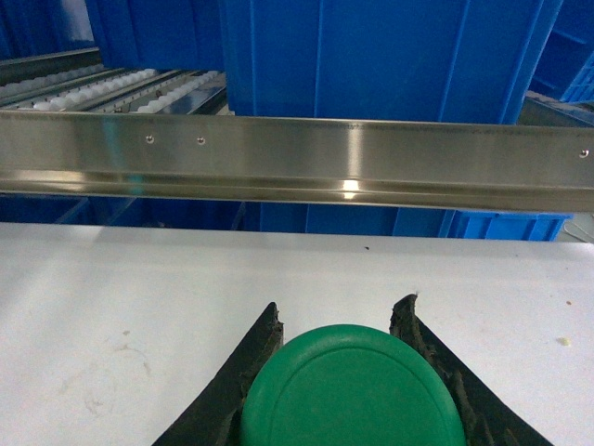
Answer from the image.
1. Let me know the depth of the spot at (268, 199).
42.5 cm from the camera.
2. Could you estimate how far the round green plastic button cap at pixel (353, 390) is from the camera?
Estimated at 6.7 cm.
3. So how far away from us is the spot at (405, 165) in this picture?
The camera is 39.3 cm from the spot at (405, 165).
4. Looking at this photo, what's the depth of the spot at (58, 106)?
53.7 cm, roughly.
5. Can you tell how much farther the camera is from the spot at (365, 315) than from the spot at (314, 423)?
Approximately 34.8 cm.
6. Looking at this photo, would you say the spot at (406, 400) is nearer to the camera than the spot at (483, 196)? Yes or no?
Yes
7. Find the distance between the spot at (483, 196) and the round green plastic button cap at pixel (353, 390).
Roughly 40.4 cm in a straight line.
